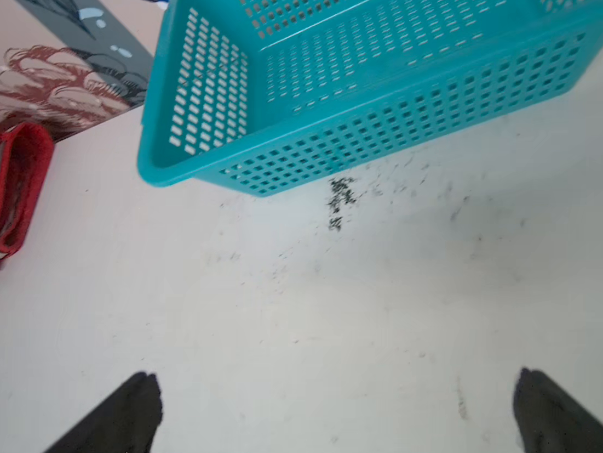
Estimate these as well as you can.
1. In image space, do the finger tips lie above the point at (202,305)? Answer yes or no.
no
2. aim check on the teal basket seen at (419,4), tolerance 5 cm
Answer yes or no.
no
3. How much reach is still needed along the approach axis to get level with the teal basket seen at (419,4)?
35.5 cm
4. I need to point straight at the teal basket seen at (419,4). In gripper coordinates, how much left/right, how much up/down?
right 8.9 cm, then up 6.6 cm
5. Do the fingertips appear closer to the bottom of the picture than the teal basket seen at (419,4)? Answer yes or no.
yes
